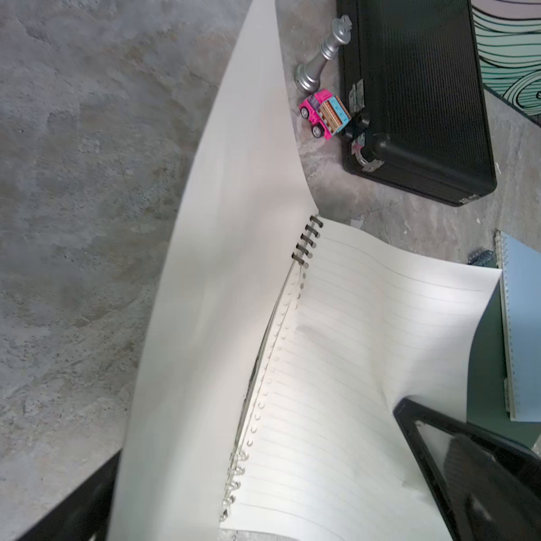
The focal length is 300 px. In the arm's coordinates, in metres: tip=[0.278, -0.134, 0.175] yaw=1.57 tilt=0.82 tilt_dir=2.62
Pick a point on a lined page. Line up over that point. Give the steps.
Lined page: at (310, 472)
Spot straight below the gripper: (196, 388)
Gap right in the picture ~ 0.090 m
Gap up in the picture ~ -0.064 m
Picture right, in the arm's axes = (cos(yaw), sin(yaw)) = (cos(1.57), sin(1.57)) = (0.001, 1.000)
Picture up, in the arm's axes = (-sin(yaw), cos(yaw)) = (-1.000, 0.001)
Move = gap right * picture right + gap up * picture up = 0.090 * (0.001, 1.000) + (-0.064) * (-1.000, 0.001) = (0.064, 0.090) m
New position = tip + move = (0.278, -0.134) + (0.064, 0.090) = (0.342, -0.044) m
Length of the move = sqrt(0.064**2 + 0.090**2) = 0.110 m
Lined up to begin with (within 0.02 m)? 0.110 >= 0.02, so no
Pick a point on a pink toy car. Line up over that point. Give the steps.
Pink toy car: at (323, 109)
Spot straight below the gripper: (196, 388)
Gap right in the picture ~ 0.103 m
Gap up in the picture ~ 0.255 m
Picture right, in the arm's axes = (cos(yaw), sin(yaw)) = (cos(1.57), sin(1.57)) = (0.001, 1.000)
Picture up, in the arm's axes = (-sin(yaw), cos(yaw)) = (-1.000, 0.001)
Move = gap right * picture right + gap up * picture up = 0.103 * (0.001, 1.000) + 0.255 * (-1.000, 0.001) = (-0.255, 0.103) m
New position = tip + move = (0.278, -0.134) + (-0.255, 0.103) = (0.023, -0.031) m
Length of the move = sqrt((-0.255)**2 + 0.103**2) = 0.275 m
Lined up to begin with (within 0.02 m)? 0.275 >= 0.02, so no
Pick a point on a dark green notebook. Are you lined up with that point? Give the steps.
Dark green notebook: at (488, 370)
Spot straight below the gripper: (196, 388)
Gap right in the picture ~ 0.387 m
Gap up in the picture ~ 0.000 m
Picture right, in the arm's axes = (cos(yaw), sin(yaw)) = (cos(1.57), sin(1.57)) = (0.001, 1.000)
Picture up, in the arm's axes = (-sin(yaw), cos(yaw)) = (-1.000, 0.001)
Move = gap right * picture right + gap up * picture up = 0.387 * (0.001, 1.000) + 0.000 * (-1.000, 0.001) = (0.000, 0.387) m
New position = tip + move = (0.278, -0.134) + (0.000, 0.387) = (0.278, 0.253) m
Length of the move = sqrt(0.000**2 + 0.387**2) = 0.387 m
Lined up (within 0.02 m)? 0.387 >= 0.02, so no
